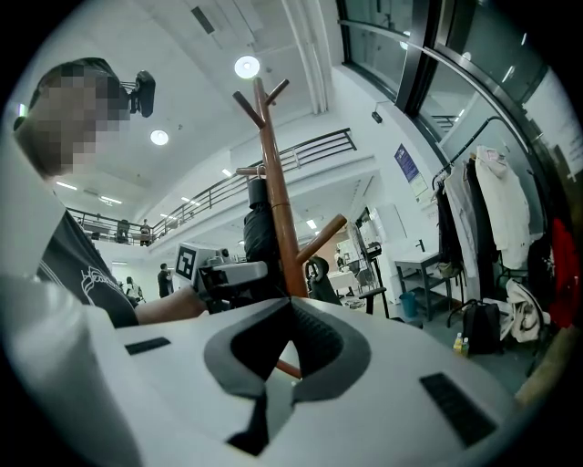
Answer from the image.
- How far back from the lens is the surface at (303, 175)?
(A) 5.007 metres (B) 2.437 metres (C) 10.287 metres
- B
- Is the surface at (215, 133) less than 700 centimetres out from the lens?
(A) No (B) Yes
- B
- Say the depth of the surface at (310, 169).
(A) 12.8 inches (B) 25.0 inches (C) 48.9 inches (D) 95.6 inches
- D
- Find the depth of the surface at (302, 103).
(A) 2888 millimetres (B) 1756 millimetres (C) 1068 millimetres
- A
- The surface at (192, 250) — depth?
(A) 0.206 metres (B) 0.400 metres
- A
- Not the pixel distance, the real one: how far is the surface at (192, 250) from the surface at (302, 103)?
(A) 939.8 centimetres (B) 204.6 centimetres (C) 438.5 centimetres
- C
